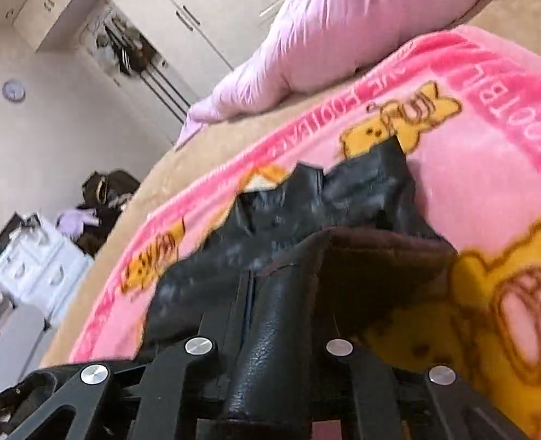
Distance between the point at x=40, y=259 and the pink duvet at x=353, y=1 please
1957 millimetres.
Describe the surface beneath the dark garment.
It is a pink blanket with yellow cartoon-like figures printed on it.
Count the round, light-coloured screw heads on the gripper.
Four screw heads.
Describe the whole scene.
A black garment lies partly bunched up on a pink patterned blanket, with the black gripper in front of it. A paler pink bundle of bedding lies behind it, and white surfaces with some dark items are visible at the left.
